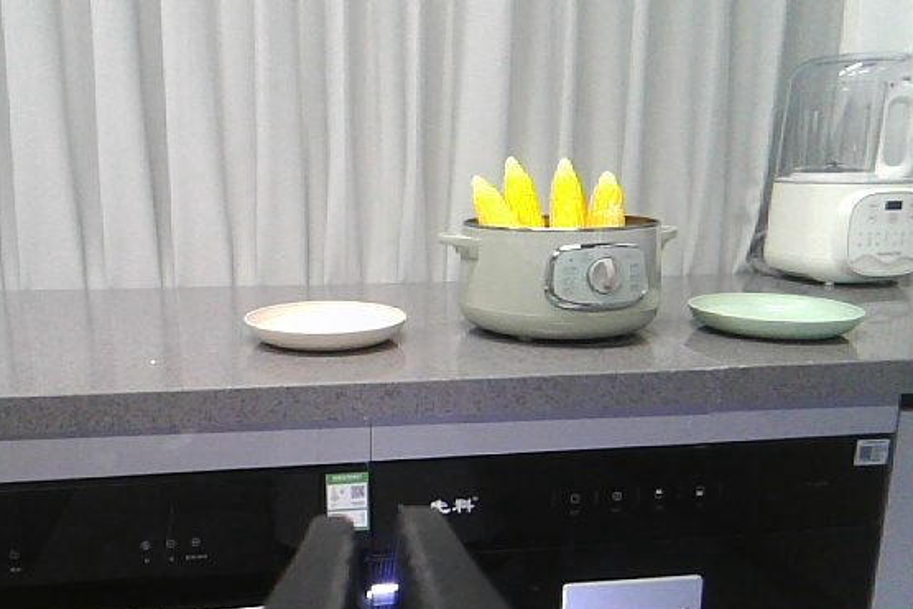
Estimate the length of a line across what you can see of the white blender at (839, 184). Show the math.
Real span ≈ 38.3 cm
Endpoints: (839, 55), (839, 282)
Span in pixels = 282 − 55 = 227 px
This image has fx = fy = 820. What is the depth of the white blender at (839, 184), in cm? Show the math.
Distance from the camera = focal length × real span ÷ span in pixels = 820 × 38.3 ÷ 227 = 138.4 cm
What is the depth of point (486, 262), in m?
0.962
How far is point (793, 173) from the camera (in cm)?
141.1
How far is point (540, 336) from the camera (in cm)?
94.7
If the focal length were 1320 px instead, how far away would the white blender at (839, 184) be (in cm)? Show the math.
Distance from the camera = focal length × real span ÷ span in pixels = 1320 × 38.3 ÷ 227 = 222.7 cm
